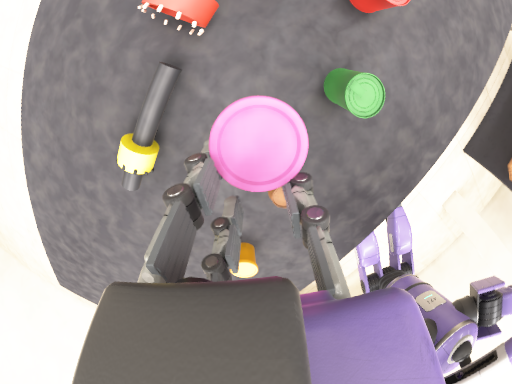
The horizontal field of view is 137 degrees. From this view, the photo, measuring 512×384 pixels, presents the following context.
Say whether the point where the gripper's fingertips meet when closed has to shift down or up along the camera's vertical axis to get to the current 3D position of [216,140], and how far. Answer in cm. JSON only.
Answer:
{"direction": "up", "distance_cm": 2.7}

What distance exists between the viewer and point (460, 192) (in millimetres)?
1514

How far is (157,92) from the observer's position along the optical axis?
275 mm

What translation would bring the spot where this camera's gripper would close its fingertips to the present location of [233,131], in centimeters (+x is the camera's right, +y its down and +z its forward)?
(-1.3, -3.3, -3.3)

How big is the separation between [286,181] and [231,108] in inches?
2.23

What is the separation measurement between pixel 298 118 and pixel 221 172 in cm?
5.7

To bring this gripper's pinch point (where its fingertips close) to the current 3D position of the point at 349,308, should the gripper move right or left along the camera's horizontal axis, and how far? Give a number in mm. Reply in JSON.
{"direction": "right", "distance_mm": 19}

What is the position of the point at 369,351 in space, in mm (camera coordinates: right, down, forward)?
(21, 29, 28)

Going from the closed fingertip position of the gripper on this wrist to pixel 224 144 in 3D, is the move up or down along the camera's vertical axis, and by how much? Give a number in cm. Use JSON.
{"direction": "up", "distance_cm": 2.6}

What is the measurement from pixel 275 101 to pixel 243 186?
56mm

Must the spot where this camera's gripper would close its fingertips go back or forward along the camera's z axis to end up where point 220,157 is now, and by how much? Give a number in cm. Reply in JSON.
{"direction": "back", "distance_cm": 2.8}

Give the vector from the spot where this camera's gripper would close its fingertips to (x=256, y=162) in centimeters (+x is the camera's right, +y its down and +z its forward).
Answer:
(0.0, -1.6, -2.4)

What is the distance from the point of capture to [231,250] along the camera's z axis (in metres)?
0.13

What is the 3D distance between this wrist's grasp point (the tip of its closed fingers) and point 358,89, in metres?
0.21

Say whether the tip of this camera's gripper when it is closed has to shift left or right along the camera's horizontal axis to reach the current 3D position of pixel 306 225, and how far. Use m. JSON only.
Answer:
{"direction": "right", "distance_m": 0.025}

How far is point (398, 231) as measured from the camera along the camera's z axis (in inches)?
31.62

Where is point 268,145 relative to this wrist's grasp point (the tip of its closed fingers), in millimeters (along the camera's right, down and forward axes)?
(7, -25, -28)

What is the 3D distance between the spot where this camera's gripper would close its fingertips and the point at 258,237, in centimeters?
38.0

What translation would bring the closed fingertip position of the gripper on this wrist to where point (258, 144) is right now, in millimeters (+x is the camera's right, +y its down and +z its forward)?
(1, -26, -29)

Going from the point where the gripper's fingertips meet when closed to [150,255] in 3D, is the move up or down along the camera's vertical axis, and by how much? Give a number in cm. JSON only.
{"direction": "down", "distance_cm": 2.4}
